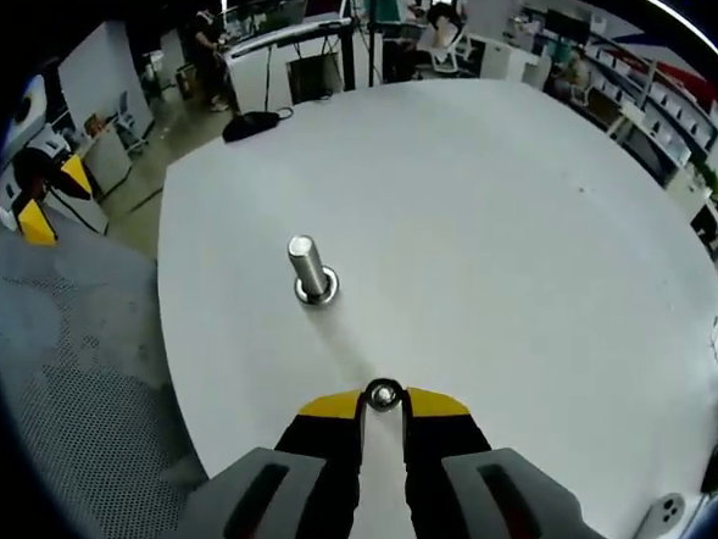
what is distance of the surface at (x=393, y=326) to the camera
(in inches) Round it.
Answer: 8 inches.
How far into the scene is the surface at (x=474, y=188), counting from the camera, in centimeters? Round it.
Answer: 28 centimeters.
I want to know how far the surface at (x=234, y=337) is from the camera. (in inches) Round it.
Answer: 8 inches.
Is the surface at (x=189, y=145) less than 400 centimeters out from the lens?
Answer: Yes.
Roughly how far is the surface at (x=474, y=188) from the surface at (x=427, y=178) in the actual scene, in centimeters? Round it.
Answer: 6 centimeters.
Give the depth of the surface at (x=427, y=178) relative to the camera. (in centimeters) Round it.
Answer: 30 centimeters.
